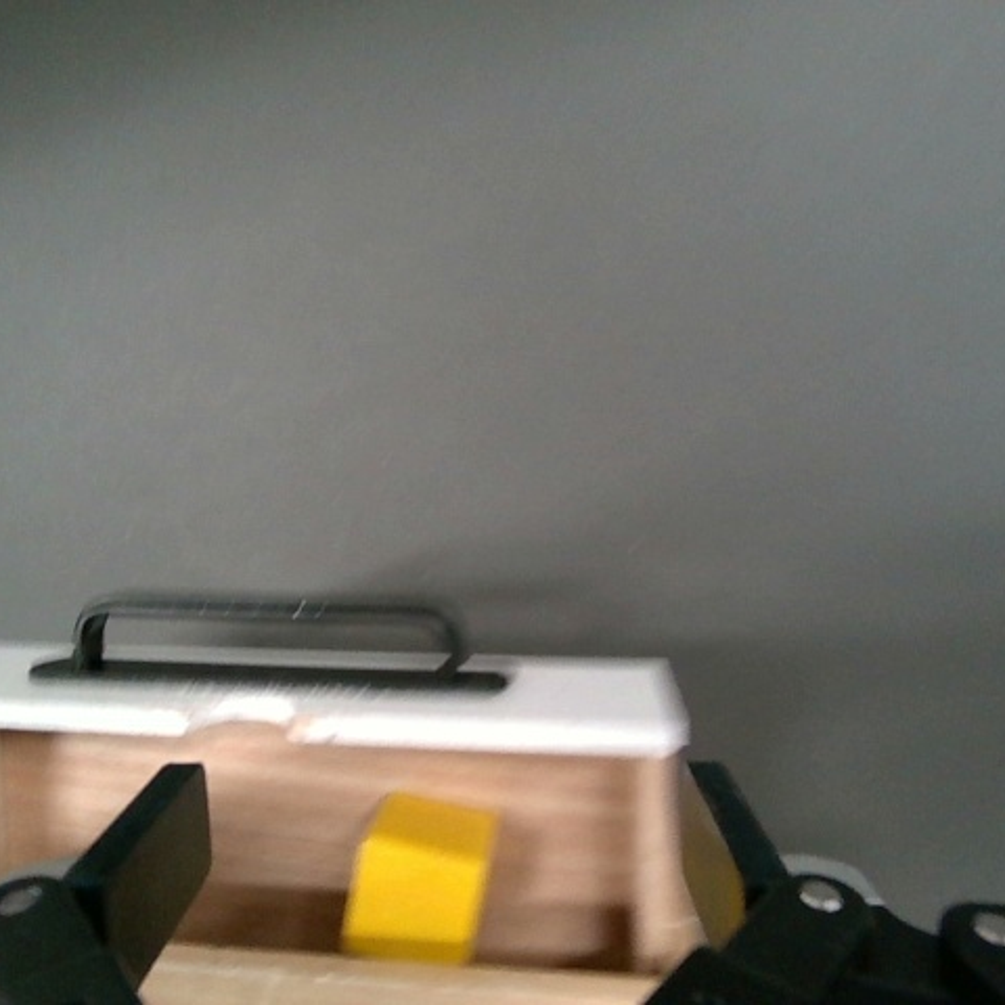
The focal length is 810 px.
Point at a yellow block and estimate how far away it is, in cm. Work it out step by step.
Pixel: (423, 857)
Endpoints: (356, 868), (483, 895)
Apparent span = √((483 − 356)² + (895 − 868)²) = 130 px
True span ≈ 5.3 cm
Depth = focal length × true span ÷ apparent span = 810 × 5.3 ÷ 130 = 33.0 cm
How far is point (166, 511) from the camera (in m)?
0.487
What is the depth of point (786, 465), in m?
0.452
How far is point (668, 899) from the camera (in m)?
0.318
